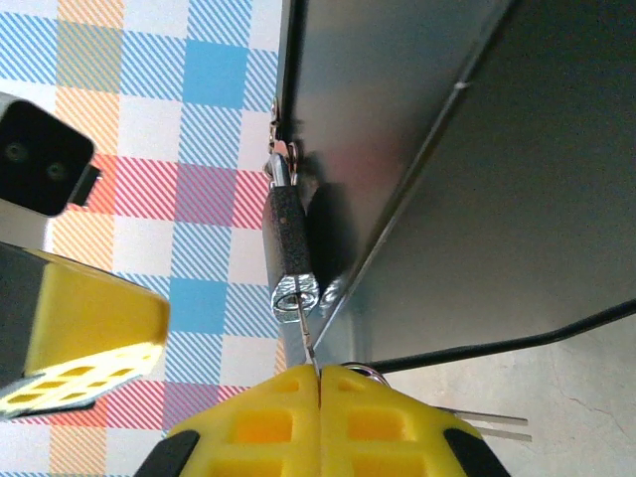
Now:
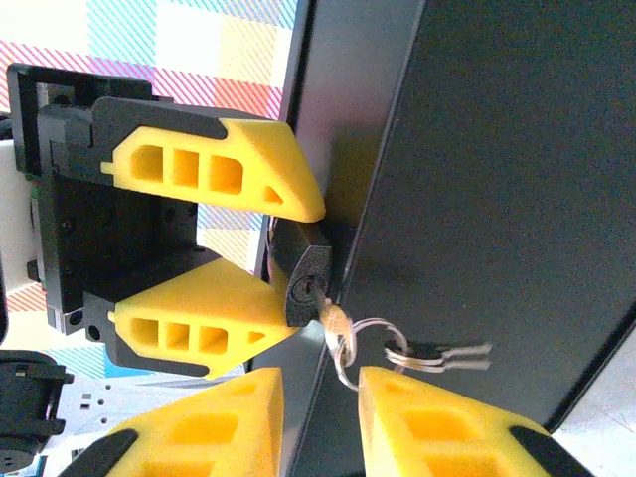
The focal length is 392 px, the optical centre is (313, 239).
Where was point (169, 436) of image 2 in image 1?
on the gripper
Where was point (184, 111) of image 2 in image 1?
moved
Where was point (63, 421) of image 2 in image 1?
out of view
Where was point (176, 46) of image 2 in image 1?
[257, 149]
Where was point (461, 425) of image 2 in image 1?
on the gripper
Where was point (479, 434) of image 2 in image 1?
on the gripper
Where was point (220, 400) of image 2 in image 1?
on the gripper
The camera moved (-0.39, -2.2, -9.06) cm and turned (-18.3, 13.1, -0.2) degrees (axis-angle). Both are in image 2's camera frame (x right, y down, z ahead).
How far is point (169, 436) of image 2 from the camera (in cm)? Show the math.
In image 1: it moves with the camera, so can't triangulate
Estimated depth ≈ 6.3 cm
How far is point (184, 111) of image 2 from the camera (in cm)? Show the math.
In image 1: it moved, so can't triangulate
Estimated depth ≈ 10.8 cm
